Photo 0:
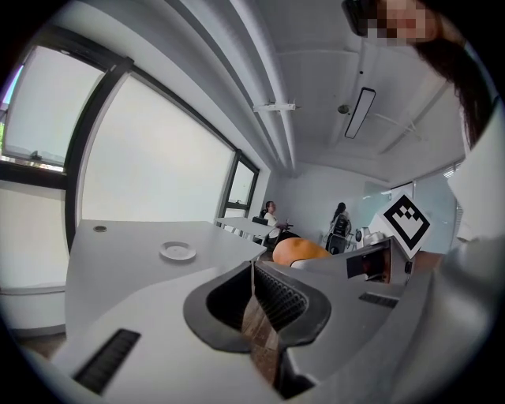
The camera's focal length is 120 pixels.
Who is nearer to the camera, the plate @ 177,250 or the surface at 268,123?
The plate @ 177,250.

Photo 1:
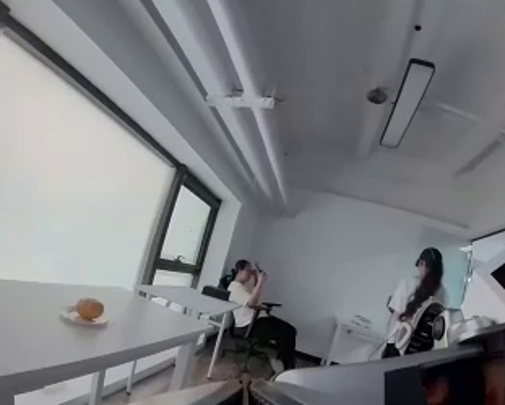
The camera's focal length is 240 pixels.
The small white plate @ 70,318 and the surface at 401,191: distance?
404 centimeters.

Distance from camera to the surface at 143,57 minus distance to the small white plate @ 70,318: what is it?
62 centimeters.

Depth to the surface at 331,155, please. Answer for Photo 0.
284 centimeters.

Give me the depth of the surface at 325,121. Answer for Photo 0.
214 centimeters.

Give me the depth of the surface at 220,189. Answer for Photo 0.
169 centimeters.

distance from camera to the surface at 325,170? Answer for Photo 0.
285 centimeters.

